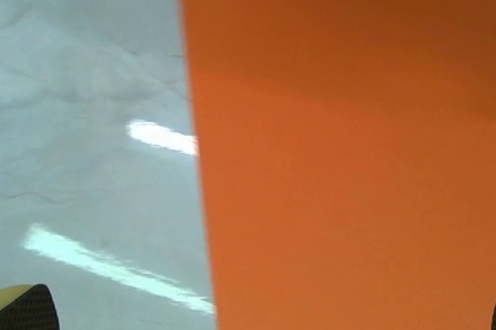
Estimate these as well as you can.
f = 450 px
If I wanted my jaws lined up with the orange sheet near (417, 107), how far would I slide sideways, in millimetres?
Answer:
Relative to the jaws, the side-to-side position of the orange sheet near (417, 107) is 43mm to the right.
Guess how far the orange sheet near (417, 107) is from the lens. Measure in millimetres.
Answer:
The z-distance from the camera to the orange sheet near (417, 107) is 134mm.
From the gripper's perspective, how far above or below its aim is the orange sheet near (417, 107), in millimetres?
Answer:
Relative to where the jaws point in the wrist view, the orange sheet near (417, 107) is 21mm up.
